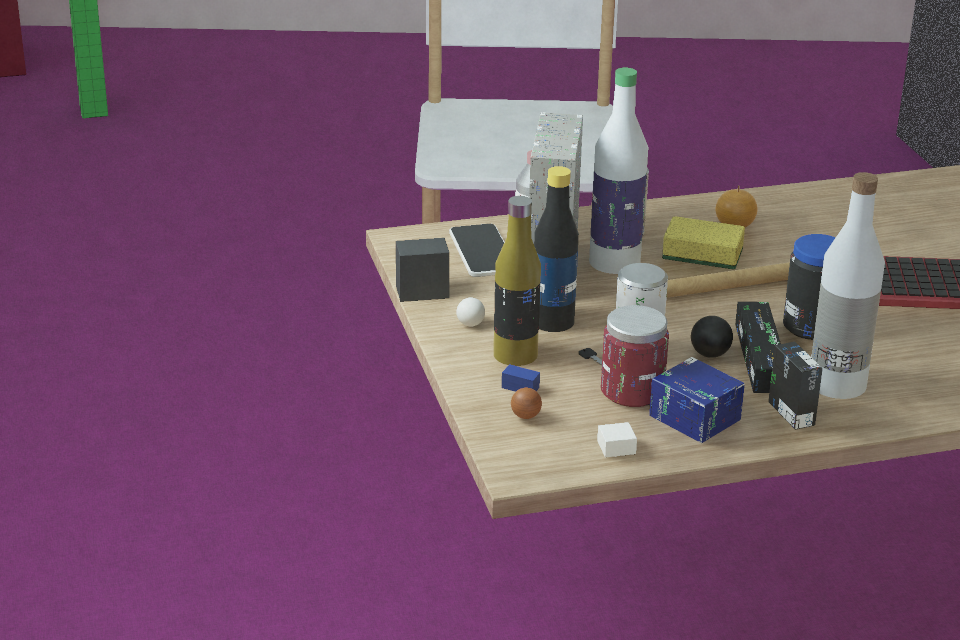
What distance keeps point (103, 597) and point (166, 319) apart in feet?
3.273

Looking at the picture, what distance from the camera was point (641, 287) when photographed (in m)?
2.351

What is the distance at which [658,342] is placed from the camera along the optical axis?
7.477 feet

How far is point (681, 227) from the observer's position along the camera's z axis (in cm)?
267.7

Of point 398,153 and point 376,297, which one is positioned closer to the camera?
point 376,297

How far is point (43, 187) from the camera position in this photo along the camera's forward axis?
4.686 m

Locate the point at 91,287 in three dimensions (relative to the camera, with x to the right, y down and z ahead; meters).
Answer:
(-0.914, -0.076, 4.231)

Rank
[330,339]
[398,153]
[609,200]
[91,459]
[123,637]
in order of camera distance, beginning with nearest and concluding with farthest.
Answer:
[609,200] → [123,637] → [91,459] → [330,339] → [398,153]

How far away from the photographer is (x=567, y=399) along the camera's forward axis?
2333 millimetres

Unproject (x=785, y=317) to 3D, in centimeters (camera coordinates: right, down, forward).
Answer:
(42.2, -0.3, 248.6)

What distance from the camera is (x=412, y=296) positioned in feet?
8.349

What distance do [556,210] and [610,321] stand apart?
7.76 inches

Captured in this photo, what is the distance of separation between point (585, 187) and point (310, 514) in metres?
0.885

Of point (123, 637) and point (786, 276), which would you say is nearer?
point (786, 276)

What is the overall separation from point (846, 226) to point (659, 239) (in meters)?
0.505

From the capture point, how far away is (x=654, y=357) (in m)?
2.282

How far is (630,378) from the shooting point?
7.519 ft

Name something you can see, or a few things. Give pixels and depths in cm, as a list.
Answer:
- box (757,342): 239.2 cm
- jar (633,354): 227.4 cm
